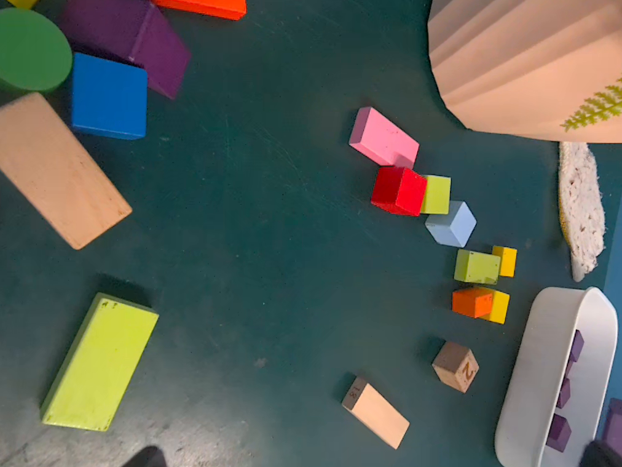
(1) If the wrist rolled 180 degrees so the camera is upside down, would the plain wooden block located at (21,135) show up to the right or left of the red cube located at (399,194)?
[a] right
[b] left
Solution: [a]
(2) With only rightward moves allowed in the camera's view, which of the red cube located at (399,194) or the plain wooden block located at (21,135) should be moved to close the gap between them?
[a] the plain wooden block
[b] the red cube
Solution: [a]
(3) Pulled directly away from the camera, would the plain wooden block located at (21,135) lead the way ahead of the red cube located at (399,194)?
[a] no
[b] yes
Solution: [a]
